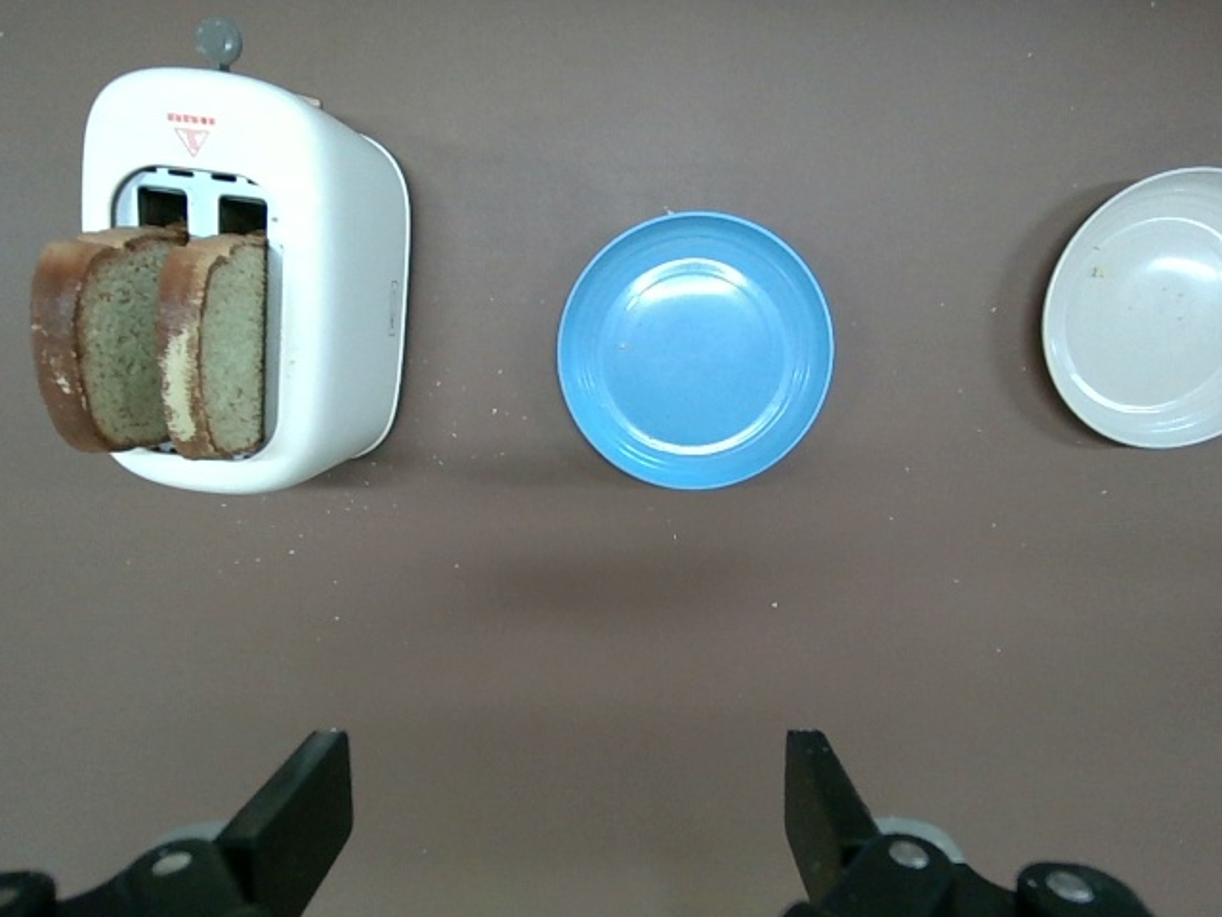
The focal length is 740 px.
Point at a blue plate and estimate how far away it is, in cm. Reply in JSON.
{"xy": [694, 352], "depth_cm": 54.8}
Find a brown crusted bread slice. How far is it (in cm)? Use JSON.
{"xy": [96, 277], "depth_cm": 32.5}
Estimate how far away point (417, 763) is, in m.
0.623
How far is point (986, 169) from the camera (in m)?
0.527
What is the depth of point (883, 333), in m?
0.551
